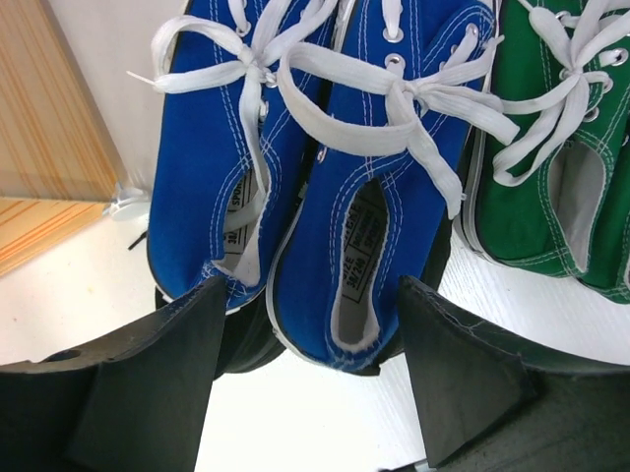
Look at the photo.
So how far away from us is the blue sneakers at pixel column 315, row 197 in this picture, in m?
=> 0.157 meters or so.
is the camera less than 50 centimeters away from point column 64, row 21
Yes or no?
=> Yes
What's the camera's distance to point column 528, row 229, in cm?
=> Its depth is about 22.8 centimeters.
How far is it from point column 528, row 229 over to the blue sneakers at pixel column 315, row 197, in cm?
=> Around 14.7 centimeters.
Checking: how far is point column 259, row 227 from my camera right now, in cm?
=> Approximately 16.0 centimeters.
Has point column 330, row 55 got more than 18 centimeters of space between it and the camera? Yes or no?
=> No
